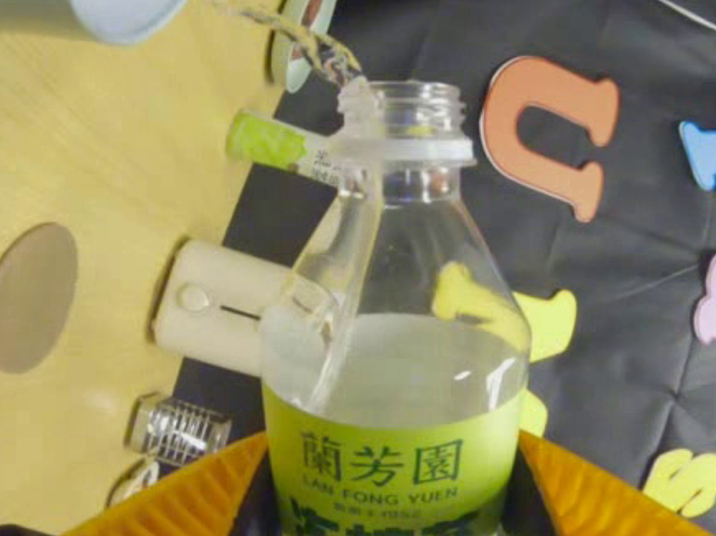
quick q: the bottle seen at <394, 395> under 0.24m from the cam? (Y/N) Y
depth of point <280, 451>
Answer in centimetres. 11.2cm
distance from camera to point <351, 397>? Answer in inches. 3.9in
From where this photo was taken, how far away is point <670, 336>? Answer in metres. 0.963m
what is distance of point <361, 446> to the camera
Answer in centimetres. 9.8cm
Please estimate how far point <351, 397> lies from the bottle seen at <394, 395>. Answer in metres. 0.008m
